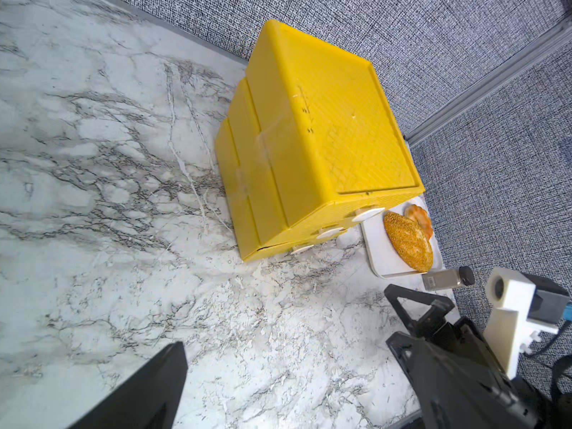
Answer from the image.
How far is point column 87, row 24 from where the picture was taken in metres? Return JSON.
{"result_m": 0.392}

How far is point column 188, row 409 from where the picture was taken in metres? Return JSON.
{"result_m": 0.287}

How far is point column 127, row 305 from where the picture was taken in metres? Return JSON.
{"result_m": 0.293}

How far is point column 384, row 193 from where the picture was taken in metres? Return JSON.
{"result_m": 0.259}

